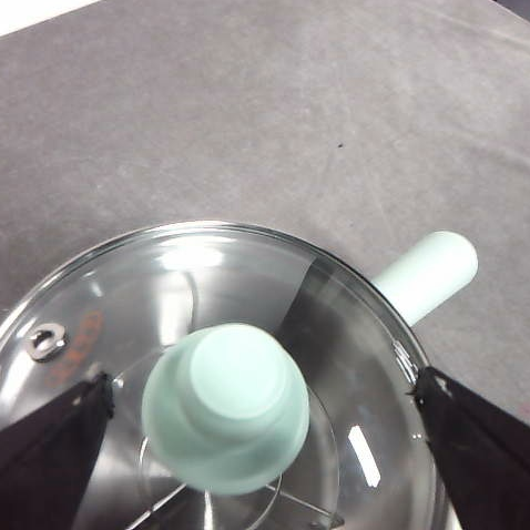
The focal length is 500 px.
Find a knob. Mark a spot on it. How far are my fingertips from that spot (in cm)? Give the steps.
Where the fingertips would meet: pixel (269, 385), depth ≈ 12.3 cm
Knob: pixel (225, 409), depth ≈ 12.9 cm
Forward = object depth − fingertip depth = 12.9 − 12.3 = 0.6 cm
Right of the fingertips ≈ -1.1 cm
Down from the fingertips ≈ 0.8 cm
Total distance = √(forward² + right² + down²) = √(0.6² + (-1.1)² + 0.8²) = 1.5 cm
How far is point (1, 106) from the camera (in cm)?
41.2
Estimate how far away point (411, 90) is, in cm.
51.3
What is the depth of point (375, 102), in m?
0.494
